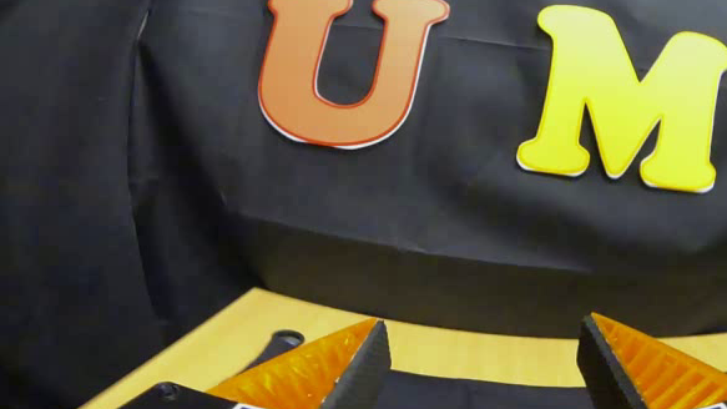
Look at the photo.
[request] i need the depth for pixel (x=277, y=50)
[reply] 609 mm.
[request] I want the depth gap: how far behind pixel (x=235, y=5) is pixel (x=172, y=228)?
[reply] 124 mm.
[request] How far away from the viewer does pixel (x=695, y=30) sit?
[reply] 415 mm.
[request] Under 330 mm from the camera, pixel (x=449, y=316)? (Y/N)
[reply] N.
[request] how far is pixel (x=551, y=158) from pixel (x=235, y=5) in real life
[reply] 623 mm.
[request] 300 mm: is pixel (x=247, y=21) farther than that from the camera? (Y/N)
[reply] Y.
